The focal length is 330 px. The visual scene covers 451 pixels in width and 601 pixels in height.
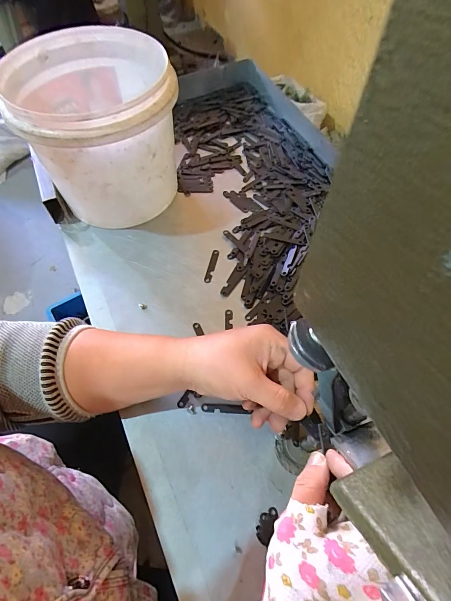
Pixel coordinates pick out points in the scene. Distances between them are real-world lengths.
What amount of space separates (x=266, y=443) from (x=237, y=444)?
0.092 ft

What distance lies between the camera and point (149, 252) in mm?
442

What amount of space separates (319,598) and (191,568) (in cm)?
13.7

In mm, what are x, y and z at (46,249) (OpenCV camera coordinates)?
(-790, -214, 1472)

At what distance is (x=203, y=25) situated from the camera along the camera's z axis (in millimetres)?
2247

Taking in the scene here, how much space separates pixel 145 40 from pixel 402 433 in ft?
1.600

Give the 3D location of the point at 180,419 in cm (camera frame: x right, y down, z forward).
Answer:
(-4.6, 12.2, 32.5)

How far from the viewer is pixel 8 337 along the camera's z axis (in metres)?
0.293

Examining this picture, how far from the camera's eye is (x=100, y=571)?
243 mm

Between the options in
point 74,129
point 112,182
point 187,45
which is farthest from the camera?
point 187,45

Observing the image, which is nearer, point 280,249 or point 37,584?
point 37,584

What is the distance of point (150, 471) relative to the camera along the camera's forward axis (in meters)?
0.297

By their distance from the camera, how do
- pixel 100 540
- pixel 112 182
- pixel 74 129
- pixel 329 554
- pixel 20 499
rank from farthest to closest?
pixel 112 182 > pixel 74 129 > pixel 100 540 > pixel 20 499 > pixel 329 554

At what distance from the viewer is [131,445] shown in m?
0.308

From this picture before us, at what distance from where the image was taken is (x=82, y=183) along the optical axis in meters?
0.394

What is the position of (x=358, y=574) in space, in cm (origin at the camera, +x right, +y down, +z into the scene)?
(7.2, 14.9, 16.8)

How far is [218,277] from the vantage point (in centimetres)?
42.0

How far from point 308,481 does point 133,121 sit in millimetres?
362

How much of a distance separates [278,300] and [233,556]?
259mm

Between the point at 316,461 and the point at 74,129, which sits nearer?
the point at 316,461

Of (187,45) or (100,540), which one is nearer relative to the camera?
(100,540)

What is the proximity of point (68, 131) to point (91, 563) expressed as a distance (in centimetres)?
38.8

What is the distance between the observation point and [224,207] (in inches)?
19.17
